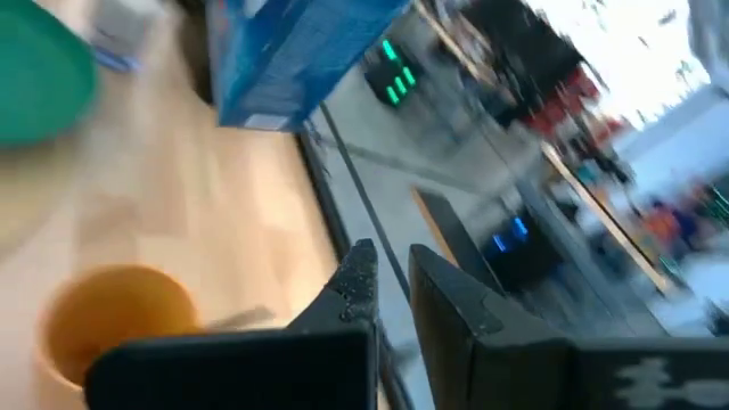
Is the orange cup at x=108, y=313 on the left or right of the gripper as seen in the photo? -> Left, no doubt.
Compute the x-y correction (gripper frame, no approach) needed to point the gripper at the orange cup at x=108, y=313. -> It's 17.6 cm left and 9.6 cm down in the gripper's frame.
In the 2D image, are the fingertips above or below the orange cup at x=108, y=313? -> The fingertips appear above the orange cup at x=108, y=313 in the 2D image.
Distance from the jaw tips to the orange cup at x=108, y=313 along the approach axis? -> About 10.4 cm along the axis.
